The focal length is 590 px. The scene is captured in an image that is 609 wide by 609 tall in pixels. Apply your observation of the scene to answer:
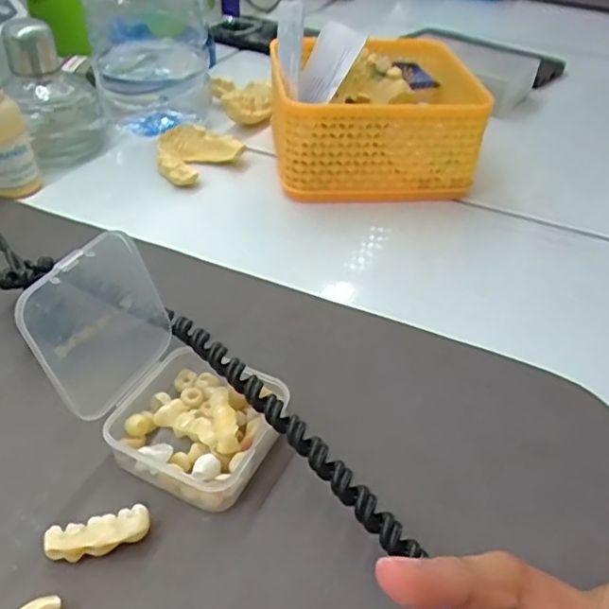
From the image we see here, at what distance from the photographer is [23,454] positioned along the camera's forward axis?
222 mm

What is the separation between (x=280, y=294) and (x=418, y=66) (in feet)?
0.82

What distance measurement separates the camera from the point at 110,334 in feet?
0.82

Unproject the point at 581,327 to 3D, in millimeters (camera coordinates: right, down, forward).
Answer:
(173, 14, 368)

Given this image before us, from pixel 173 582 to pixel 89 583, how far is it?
1.04 inches

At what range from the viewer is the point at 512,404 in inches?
9.94

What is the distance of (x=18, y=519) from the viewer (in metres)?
0.20

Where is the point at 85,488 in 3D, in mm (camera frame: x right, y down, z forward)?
(-79, 66, 213)

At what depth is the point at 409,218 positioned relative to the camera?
383 millimetres

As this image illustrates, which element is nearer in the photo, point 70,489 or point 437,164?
point 70,489

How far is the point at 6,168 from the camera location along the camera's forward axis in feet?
1.16

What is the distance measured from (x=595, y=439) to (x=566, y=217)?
129.3 centimetres

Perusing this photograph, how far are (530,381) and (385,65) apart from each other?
0.24 meters

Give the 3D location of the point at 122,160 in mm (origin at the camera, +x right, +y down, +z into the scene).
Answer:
(-140, -111, 451)

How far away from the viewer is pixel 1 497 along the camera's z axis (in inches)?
8.20

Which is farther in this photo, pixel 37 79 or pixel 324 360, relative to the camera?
pixel 37 79

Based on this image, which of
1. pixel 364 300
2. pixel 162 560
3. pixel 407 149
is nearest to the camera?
pixel 162 560

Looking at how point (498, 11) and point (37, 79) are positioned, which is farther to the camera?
point (498, 11)

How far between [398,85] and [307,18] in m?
0.47

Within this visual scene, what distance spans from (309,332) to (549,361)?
18.9 cm

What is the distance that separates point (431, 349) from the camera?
277mm

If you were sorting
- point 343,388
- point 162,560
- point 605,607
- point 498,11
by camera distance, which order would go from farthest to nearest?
point 498,11 → point 343,388 → point 162,560 → point 605,607

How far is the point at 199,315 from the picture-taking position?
0.29 metres
